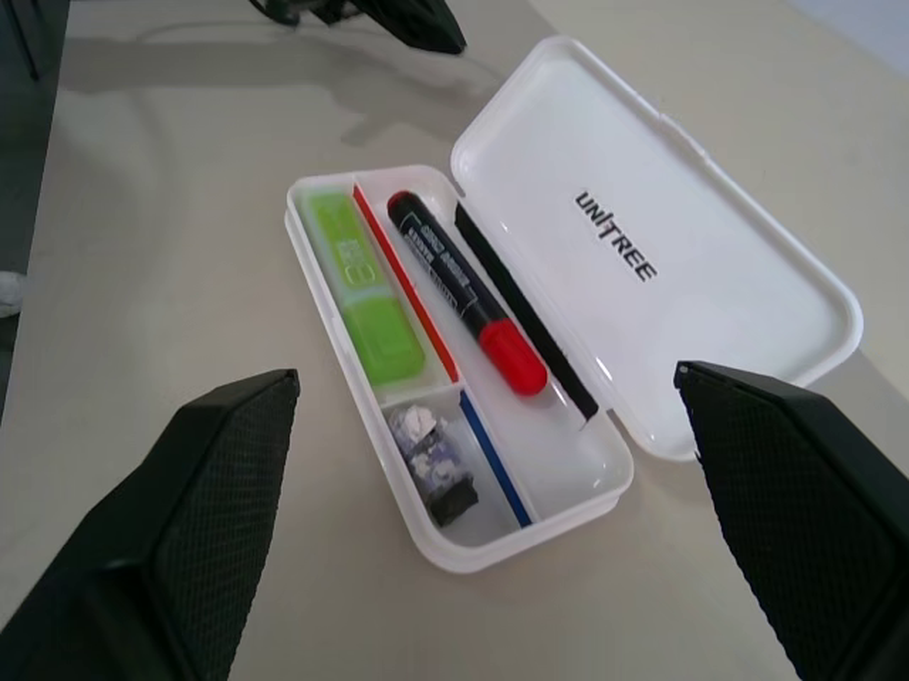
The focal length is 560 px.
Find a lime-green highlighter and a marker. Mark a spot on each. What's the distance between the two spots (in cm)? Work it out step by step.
Lime-green highlighter: pixel (389, 351), depth ≈ 24.2 cm
Marker: pixel (480, 312), depth ≈ 25.7 cm
Difference in the image plane ≈ 4.4 cm
Depth difference = 25.7 - 24.2 = 1.5 cm
Straight-line distance = √(difference in the image plane² + depth difference²) = √(4.4² + 1.5²) = 4.6 cm
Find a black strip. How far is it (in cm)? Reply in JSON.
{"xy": [544, 344], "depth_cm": 26.3}
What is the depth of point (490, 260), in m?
0.29
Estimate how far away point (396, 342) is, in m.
0.25
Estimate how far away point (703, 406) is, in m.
0.09
